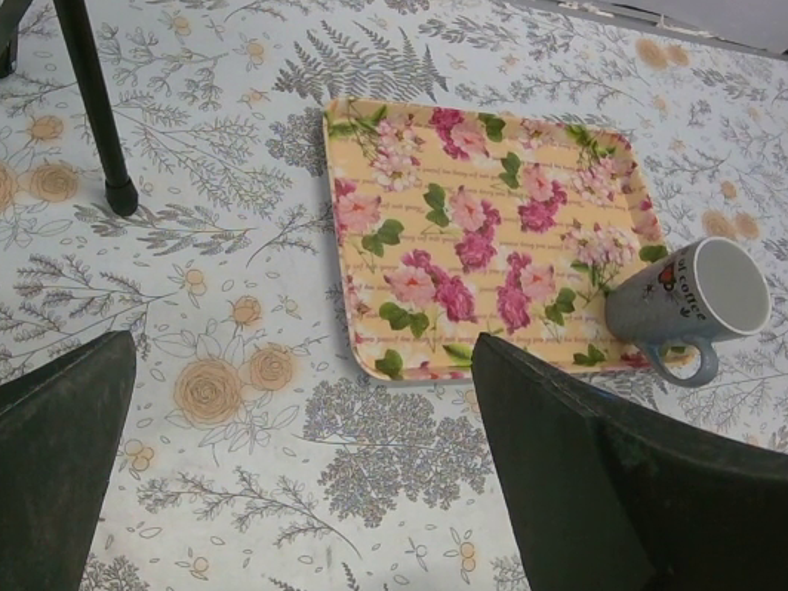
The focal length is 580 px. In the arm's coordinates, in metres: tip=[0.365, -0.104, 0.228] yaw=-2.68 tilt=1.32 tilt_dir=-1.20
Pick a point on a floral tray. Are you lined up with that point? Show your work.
Floral tray: at (496, 224)
Spot straight below the gripper: (187, 452)
Gap right in the image ~ 0.217 m
Gap up in the image ~ 0.179 m
Image right, in the arm's axes = (cos(yaw), sin(yaw)) = (cos(-2.68), sin(-2.68)) = (-0.895, -0.445)
Image up, in the arm's axes = (-sin(yaw), cos(yaw)) = (0.445, -0.895)
Move = gap right * image right + gap up * image up = 0.217 * (-0.895, -0.445) + 0.179 * (0.445, -0.895) = (-0.115, -0.257) m
Goal = tip + move = (0.365, -0.104) + (-0.115, -0.257) = (0.250, -0.361) m
Distance to move = sqrt((-0.115)**2 + (-0.257)**2) = 0.282 m
Lined up (within 0.02 m)? 0.282 >= 0.02, so no
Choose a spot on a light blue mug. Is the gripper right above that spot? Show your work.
Light blue mug: at (701, 295)
Spot straight below the gripper: (187, 452)
Gap right in the image ~ 0.300 m
Gap up in the image ~ 0.098 m
Image right, in the arm's axes = (cos(yaw), sin(yaw)) = (cos(-2.68), sin(-2.68)) = (-0.895, -0.445)
Image up, in the arm's axes = (-sin(yaw), cos(yaw)) = (0.445, -0.895)
Move = gap right * image right + gap up * image up = 0.300 * (-0.895, -0.445) + 0.098 * (0.445, -0.895) = (-0.225, -0.221) m
Goal = tip + move = (0.365, -0.104) + (-0.225, -0.221) = (0.140, -0.325) m
Distance to move = sqrt((-0.225)**2 + (-0.221)**2) = 0.315 m
Lined up (within 0.02 m)? 0.315 >= 0.02, so no
